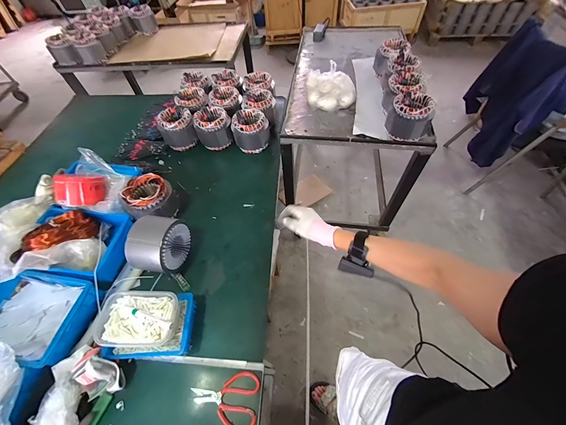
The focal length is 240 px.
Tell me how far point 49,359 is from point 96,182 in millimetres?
484

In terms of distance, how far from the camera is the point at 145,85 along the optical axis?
6.708 ft

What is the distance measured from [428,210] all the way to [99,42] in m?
2.22

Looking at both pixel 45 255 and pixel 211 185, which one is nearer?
pixel 45 255

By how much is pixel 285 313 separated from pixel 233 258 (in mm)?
712

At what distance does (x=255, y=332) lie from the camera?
652 millimetres

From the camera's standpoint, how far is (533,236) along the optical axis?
60.35 inches

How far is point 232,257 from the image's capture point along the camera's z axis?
0.77 m

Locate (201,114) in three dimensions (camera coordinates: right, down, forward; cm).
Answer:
(-32.9, -39.6, 97.4)

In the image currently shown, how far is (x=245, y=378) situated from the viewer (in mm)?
574

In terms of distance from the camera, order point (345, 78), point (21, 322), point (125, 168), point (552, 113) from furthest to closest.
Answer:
point (552, 113) > point (345, 78) > point (125, 168) > point (21, 322)

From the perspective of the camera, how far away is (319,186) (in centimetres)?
175.6

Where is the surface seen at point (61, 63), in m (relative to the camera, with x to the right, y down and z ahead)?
(-1.230, -0.828, 1.341)

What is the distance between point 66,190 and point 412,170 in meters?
1.25

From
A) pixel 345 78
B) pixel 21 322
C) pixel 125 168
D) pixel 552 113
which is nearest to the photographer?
pixel 21 322

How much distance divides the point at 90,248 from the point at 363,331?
122.6 cm

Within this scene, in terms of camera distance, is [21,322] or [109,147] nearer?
[21,322]

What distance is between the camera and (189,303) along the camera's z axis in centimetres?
63.0

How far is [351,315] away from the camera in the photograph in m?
1.32

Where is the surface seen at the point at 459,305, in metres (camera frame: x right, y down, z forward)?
(0.269, 0.142, 0.369)

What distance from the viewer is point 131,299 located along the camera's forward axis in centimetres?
59.0

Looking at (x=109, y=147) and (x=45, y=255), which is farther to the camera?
(x=109, y=147)

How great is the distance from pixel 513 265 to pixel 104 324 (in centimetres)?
203.4
